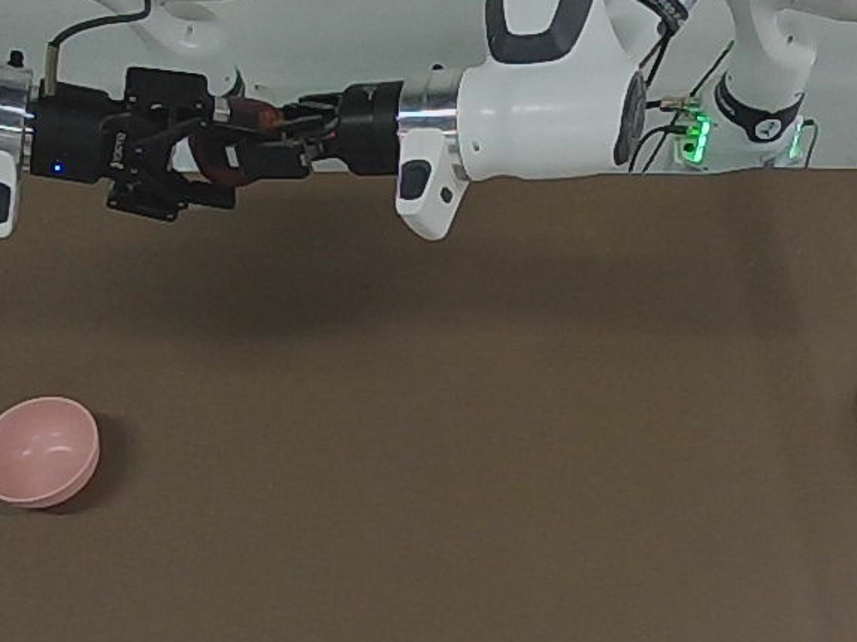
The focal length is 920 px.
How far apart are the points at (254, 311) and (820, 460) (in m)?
0.67
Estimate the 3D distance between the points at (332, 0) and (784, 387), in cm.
116.7
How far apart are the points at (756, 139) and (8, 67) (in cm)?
100.8
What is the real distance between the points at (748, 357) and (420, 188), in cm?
55.0
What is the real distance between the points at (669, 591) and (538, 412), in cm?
23.8
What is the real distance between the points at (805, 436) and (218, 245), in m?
0.74
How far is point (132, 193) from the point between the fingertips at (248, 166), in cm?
10.1
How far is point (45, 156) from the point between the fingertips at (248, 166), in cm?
15.8
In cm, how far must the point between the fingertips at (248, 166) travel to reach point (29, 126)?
17.0
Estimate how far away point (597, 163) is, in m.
0.68
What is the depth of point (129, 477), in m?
0.97
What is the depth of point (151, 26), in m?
1.18
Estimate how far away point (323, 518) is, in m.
0.94
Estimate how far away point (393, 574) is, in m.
0.91
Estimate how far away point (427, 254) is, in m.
1.16
